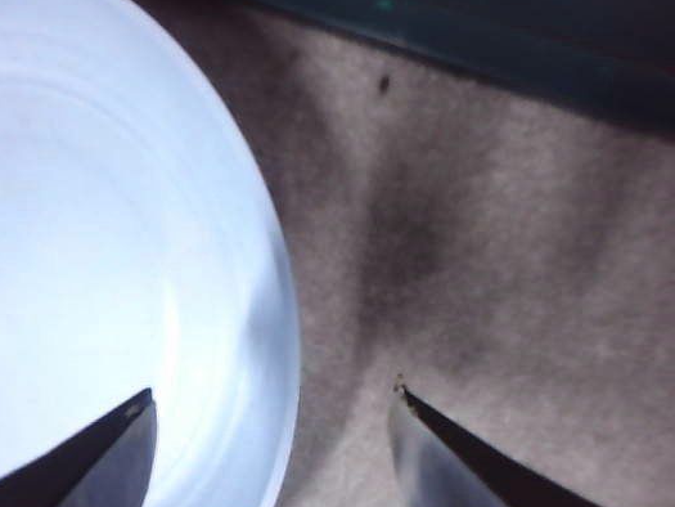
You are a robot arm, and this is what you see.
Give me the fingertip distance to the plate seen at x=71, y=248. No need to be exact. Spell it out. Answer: seventy-seven millimetres
